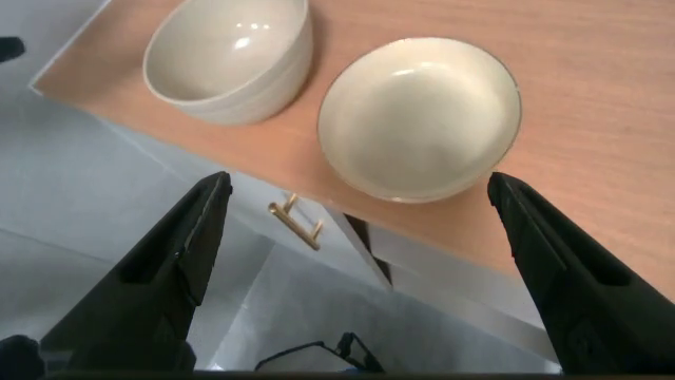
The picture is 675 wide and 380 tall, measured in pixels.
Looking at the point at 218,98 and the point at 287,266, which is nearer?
the point at 218,98

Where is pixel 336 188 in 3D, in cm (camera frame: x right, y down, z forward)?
(0.1, 0.0, 28.1)

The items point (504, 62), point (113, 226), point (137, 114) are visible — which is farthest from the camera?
point (113, 226)

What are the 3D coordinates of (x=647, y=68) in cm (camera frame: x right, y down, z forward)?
(23.0, -8.9, 25.0)

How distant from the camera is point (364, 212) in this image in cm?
26.4

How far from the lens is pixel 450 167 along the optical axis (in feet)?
0.81

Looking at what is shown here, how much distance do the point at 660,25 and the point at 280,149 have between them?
320 millimetres

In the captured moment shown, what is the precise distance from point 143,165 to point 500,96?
65.1 centimetres

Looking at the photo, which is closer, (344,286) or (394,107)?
(394,107)

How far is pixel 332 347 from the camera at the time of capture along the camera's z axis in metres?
0.98

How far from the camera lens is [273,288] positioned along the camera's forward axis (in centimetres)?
110.4

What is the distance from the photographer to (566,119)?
0.823 ft

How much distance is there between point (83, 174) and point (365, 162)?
0.56m

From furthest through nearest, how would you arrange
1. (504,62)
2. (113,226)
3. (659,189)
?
(113,226), (504,62), (659,189)

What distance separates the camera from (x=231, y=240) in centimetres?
95.4

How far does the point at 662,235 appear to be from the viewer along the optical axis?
0.670 feet

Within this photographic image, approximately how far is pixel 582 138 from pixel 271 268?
1011 mm

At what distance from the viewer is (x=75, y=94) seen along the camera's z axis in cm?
45.3

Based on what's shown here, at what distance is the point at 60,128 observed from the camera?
53.4 cm

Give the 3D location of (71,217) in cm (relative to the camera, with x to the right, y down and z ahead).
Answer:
(-46.3, 5.3, 59.6)

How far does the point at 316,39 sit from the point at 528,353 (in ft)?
2.87

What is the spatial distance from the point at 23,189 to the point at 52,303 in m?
0.23
